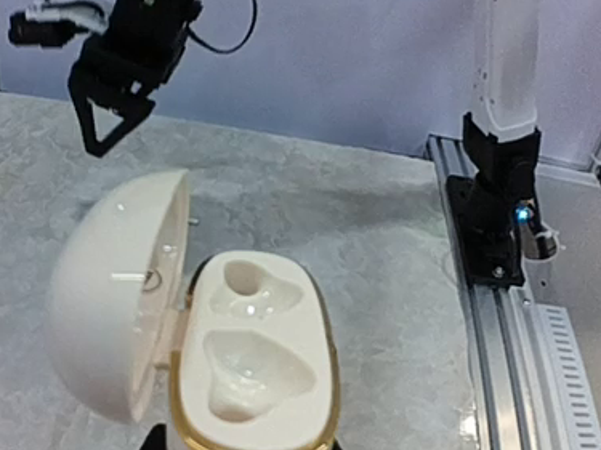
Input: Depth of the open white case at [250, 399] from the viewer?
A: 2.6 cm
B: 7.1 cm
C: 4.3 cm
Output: B
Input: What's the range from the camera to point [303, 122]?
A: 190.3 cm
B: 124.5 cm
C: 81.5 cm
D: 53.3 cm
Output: C
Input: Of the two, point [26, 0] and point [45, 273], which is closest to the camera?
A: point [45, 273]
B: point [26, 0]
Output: A
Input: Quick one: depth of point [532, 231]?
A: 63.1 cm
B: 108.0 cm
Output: A
